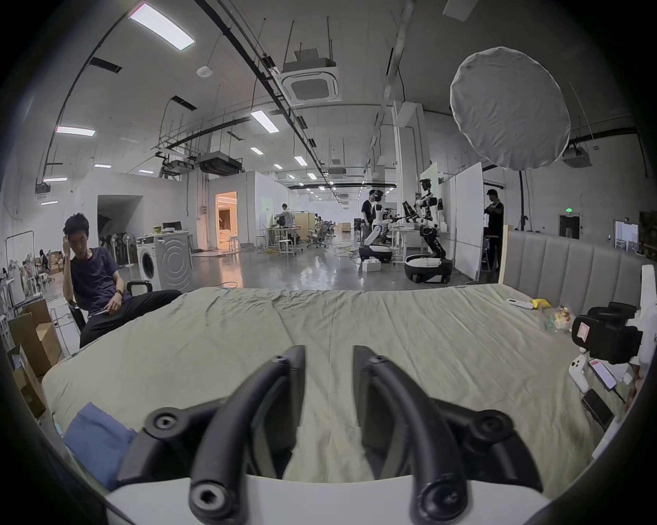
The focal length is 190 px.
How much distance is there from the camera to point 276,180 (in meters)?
7.571

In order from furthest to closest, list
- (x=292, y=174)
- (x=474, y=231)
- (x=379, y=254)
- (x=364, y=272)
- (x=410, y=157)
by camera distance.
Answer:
(x=292, y=174) → (x=410, y=157) → (x=379, y=254) → (x=364, y=272) → (x=474, y=231)

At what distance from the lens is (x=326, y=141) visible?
22.797ft

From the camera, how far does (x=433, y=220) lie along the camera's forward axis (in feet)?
7.955

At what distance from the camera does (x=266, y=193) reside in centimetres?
717.4

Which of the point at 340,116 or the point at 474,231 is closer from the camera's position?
the point at 474,231

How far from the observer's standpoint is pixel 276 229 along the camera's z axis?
596.2cm

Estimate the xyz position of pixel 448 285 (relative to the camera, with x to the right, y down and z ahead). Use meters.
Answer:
(1.702, 0.318, 2.441)

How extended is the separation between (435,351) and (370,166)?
8.094 m

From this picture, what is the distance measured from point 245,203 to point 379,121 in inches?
222.12

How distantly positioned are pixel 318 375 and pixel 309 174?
818.4 centimetres

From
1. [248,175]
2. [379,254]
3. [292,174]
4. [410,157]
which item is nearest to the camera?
[379,254]

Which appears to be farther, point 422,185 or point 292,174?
point 292,174

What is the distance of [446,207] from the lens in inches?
135.15

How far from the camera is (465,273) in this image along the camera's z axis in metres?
2.718

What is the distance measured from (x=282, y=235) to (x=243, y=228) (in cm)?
195.7

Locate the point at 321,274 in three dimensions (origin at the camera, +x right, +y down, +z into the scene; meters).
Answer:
(-0.136, 0.203, 3.488)

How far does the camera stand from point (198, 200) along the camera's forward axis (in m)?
6.137

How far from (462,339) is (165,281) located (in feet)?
9.055

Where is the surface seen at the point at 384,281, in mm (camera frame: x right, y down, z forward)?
(845, 274, 2856)

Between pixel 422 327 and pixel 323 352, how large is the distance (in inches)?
14.20

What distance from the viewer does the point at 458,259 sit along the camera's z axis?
3.019 metres
